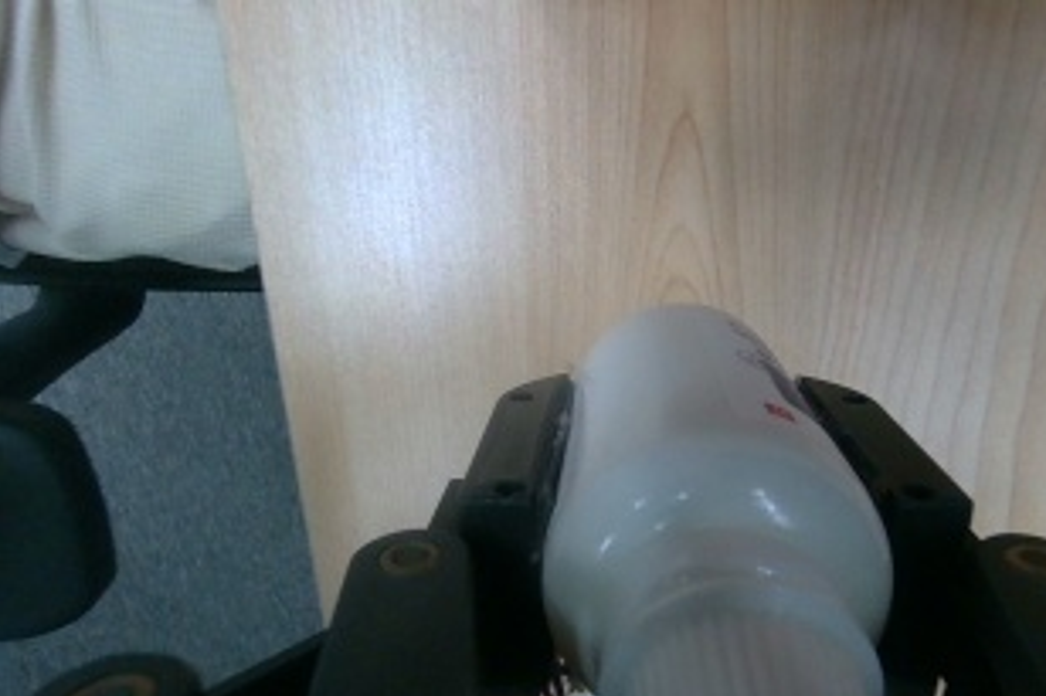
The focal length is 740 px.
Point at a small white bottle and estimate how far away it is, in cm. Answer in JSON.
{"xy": [721, 568], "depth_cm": 6.4}
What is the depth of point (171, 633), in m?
1.02
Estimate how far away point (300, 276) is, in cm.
22.5
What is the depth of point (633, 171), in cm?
21.2
